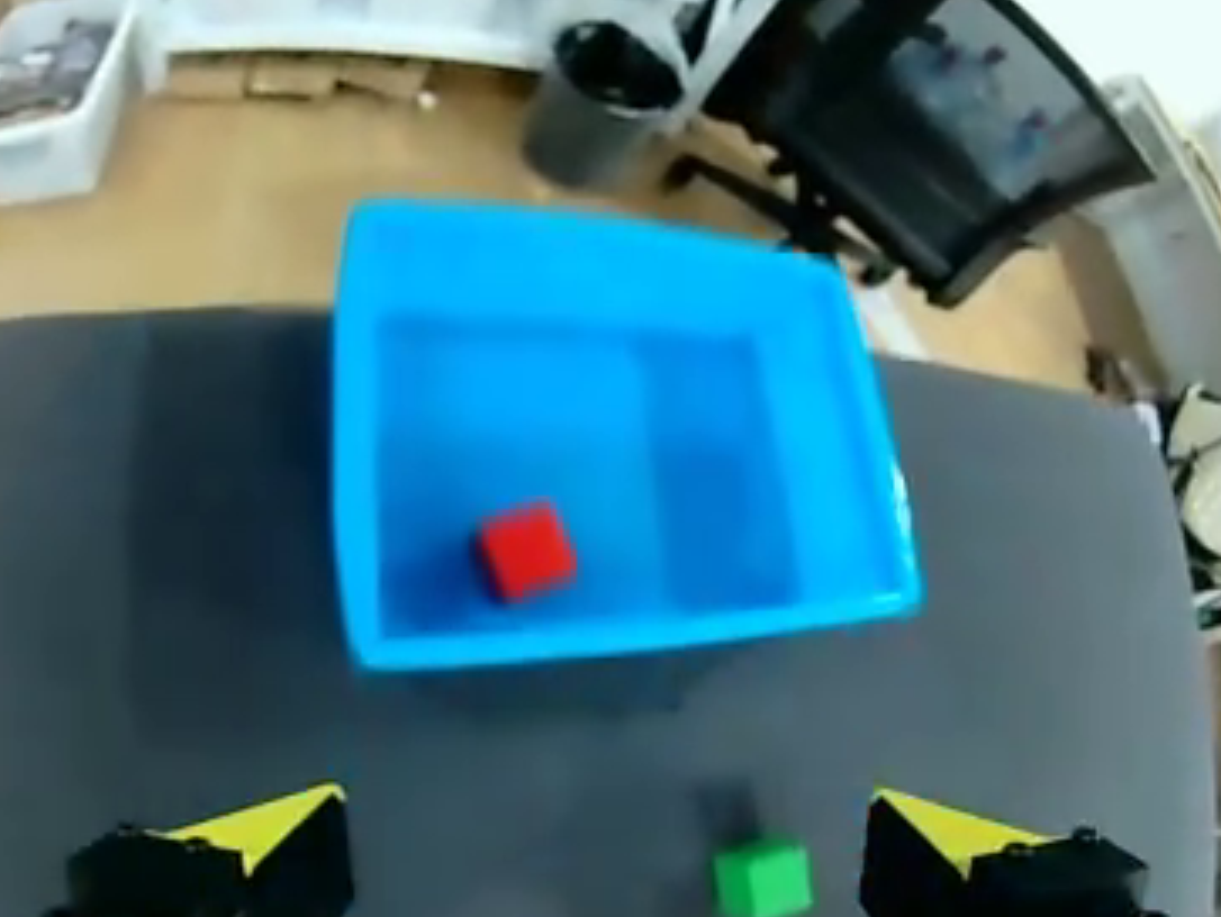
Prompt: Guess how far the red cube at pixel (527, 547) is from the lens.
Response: 265 millimeters

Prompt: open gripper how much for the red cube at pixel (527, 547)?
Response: 33 millimeters

